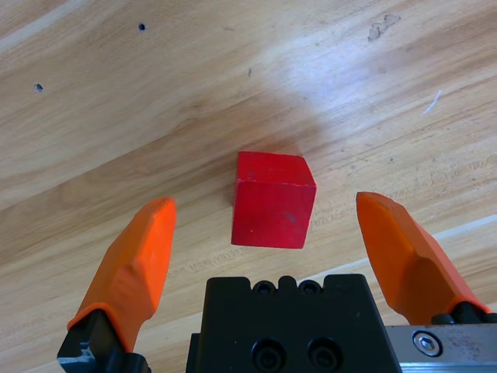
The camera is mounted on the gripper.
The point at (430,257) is 10cm above the table.
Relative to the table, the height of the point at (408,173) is 0cm.
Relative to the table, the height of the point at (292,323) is 13cm.
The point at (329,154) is 0cm above the table.
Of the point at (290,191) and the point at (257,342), the point at (257,342) is higher.
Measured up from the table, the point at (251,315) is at 13cm.
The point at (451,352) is 13cm above the table.
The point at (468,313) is 12cm above the table.
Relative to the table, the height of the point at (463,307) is 12cm.
